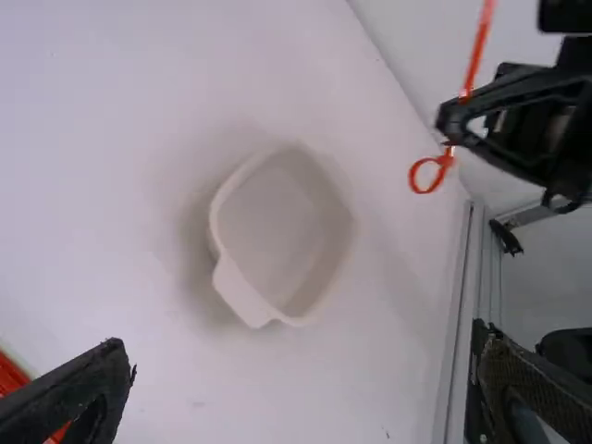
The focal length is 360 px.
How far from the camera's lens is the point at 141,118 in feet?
1.026

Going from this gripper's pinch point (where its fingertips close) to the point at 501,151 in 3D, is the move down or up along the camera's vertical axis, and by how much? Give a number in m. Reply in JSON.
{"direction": "up", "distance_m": 0.078}

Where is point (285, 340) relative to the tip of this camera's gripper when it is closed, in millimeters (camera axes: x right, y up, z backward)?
(-18, -73, -242)

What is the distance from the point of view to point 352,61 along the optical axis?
0.699 metres

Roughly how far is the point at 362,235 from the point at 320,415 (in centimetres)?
23.8

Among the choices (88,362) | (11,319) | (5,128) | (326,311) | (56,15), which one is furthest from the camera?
(326,311)

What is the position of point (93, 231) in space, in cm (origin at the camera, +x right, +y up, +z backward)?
(-14.8, -0.4, -25.2)

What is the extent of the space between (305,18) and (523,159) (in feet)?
1.738

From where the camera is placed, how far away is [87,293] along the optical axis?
9.26 inches

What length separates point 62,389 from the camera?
69 millimetres

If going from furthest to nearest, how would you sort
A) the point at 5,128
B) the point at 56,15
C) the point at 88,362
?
the point at 56,15 > the point at 5,128 > the point at 88,362

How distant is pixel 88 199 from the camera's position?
0.844 feet

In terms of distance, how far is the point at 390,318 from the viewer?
47.4 cm

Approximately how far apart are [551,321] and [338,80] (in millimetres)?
945

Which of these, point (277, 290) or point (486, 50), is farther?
point (486, 50)

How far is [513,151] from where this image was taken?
0.753 ft

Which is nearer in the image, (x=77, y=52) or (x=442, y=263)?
(x=77, y=52)

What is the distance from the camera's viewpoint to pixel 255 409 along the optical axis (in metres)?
0.291

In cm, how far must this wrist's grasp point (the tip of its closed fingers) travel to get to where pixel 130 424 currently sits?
19.4

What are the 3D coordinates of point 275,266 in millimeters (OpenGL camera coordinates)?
(-29, -41, -359)

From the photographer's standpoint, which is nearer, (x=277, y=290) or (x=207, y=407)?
(x=207, y=407)

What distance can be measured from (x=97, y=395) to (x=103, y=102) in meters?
0.280

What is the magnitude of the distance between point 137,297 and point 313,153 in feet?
0.792

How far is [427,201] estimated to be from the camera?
71.7cm

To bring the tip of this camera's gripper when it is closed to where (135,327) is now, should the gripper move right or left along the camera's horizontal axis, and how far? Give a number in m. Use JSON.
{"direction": "left", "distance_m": 0.117}

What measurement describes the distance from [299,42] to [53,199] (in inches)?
18.04

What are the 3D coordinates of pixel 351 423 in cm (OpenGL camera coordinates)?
(4.8, -19.8, -36.0)
